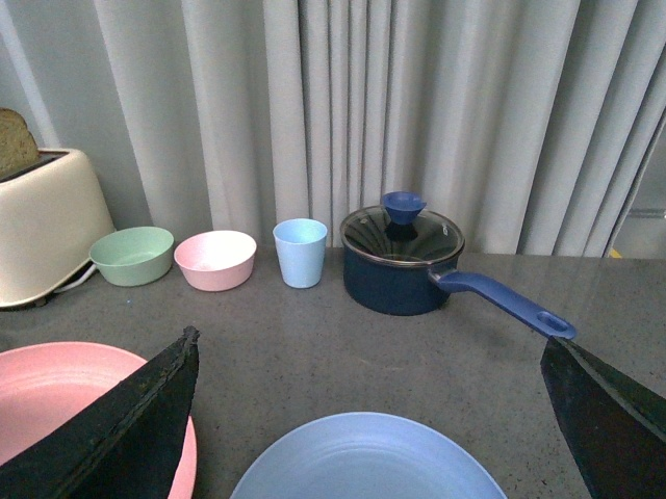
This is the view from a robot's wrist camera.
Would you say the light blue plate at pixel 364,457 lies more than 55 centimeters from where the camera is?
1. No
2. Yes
1. No
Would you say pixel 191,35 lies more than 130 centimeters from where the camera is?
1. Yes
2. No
2. No
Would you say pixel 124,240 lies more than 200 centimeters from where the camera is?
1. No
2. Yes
1. No
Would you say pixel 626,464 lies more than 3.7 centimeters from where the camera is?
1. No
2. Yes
2. Yes
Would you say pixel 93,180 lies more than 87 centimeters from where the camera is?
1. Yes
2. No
2. No
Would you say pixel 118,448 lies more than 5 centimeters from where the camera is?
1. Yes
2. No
1. Yes
